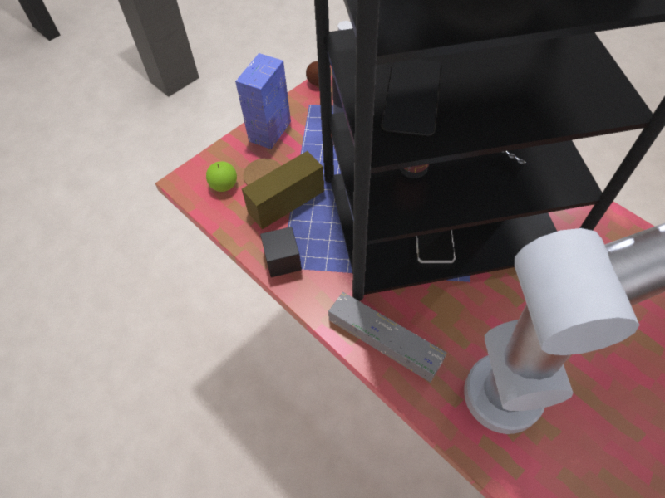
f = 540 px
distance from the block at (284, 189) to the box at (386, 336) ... 347 mm.
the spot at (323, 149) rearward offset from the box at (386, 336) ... 152 mm.
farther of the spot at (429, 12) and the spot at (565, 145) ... The spot at (565, 145).
